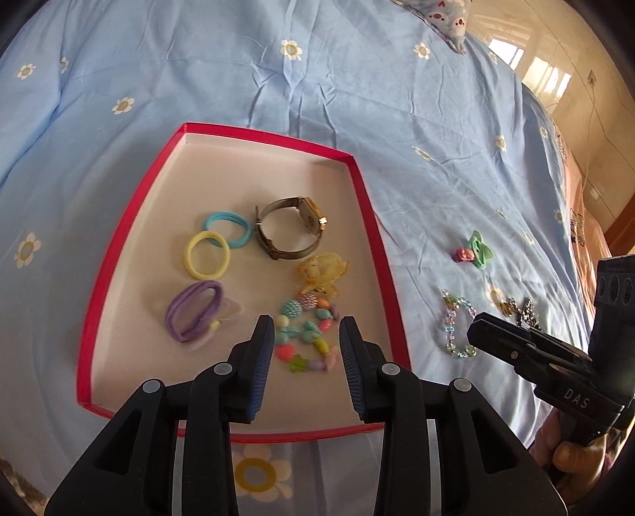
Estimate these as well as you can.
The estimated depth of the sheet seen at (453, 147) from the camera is 0.452 metres.
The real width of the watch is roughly 0.060 metres.
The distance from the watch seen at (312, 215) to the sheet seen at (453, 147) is 0.470 metres.
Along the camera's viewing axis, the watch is 0.213 metres out.
